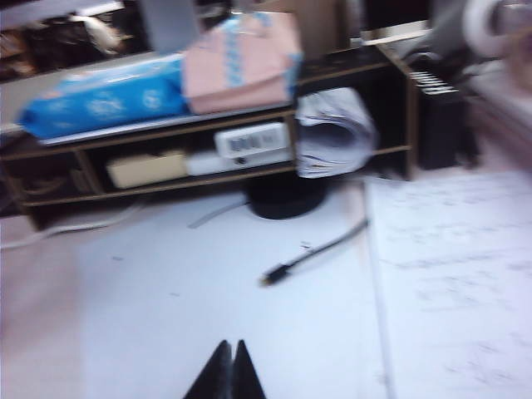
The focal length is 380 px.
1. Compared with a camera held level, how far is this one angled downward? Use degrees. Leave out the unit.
31
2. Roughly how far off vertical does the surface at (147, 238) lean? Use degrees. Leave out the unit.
89
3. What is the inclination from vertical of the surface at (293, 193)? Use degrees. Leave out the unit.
89
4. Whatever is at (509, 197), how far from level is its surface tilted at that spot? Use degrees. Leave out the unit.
2
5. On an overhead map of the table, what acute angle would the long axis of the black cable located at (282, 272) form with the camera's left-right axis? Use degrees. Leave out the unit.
32
